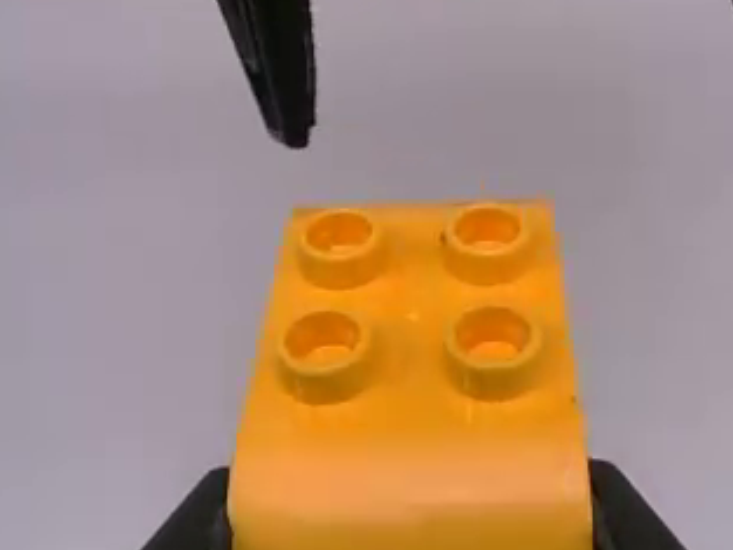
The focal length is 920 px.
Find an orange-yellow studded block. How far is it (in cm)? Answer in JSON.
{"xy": [413, 499], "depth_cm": 7.9}
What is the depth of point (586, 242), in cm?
39.4
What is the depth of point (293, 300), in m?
0.10
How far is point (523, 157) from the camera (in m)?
0.42
